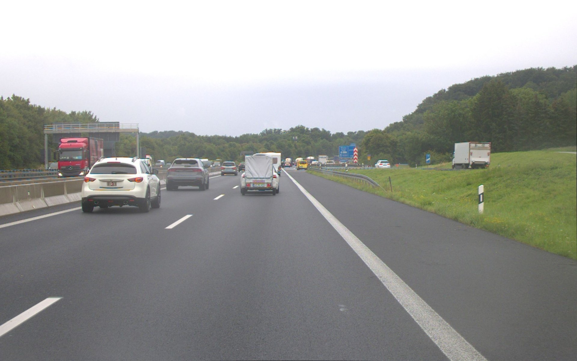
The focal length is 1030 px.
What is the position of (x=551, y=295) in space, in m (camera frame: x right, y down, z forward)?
(3.06, 1.36, 11.89)

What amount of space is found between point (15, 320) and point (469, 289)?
18.3ft

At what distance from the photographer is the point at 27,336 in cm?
886

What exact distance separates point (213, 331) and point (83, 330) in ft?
3.88

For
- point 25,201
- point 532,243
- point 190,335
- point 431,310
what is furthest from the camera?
point 25,201

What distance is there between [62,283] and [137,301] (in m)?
1.94

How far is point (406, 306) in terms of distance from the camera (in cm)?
1093

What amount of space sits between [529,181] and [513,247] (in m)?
24.9

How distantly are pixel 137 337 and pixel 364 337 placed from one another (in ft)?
6.49

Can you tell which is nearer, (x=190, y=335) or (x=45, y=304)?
(x=190, y=335)

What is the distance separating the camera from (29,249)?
57.6 feet

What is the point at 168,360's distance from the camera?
26.5 feet

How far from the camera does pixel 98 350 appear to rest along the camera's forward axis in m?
8.35

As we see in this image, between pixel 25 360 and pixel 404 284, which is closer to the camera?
pixel 25 360

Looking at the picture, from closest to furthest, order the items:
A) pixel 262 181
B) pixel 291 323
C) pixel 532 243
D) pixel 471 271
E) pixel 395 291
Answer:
pixel 291 323
pixel 395 291
pixel 471 271
pixel 532 243
pixel 262 181

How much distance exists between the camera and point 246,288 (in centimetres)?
1263

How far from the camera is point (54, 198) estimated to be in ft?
108

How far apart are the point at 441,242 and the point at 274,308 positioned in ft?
30.8

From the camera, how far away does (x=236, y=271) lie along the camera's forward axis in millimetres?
14540

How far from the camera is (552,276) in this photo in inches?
551

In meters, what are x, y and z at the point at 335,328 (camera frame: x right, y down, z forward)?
(0.45, 1.38, 9.46)

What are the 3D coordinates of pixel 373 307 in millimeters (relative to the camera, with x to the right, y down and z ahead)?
(913, 1363, 10877)

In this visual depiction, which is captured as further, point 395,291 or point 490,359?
point 395,291
